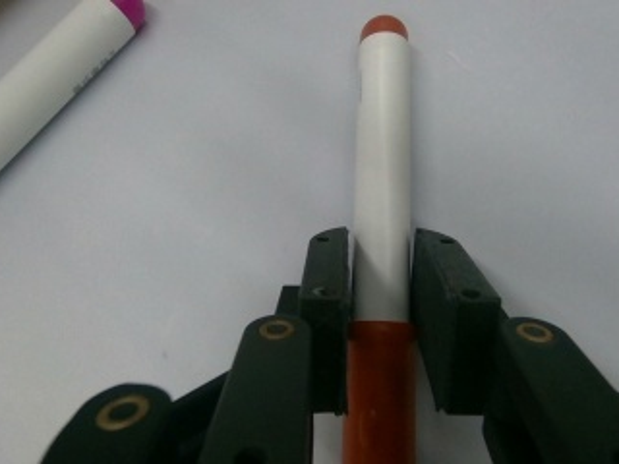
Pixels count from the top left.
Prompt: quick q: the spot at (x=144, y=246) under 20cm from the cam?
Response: Yes.

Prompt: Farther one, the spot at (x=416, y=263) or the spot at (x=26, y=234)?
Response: The spot at (x=26, y=234) is deeper.

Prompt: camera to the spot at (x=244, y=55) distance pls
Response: The spot at (x=244, y=55) sits about 13.8cm away.

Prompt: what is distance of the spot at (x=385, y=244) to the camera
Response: It's 8.9cm away.

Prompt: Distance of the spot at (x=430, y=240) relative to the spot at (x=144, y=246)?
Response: roughly 8.0cm

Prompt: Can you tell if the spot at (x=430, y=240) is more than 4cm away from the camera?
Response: Yes.

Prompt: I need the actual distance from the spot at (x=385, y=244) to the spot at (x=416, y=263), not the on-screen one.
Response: Around 0.8cm.

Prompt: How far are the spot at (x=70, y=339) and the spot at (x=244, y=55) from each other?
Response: ~9.9cm

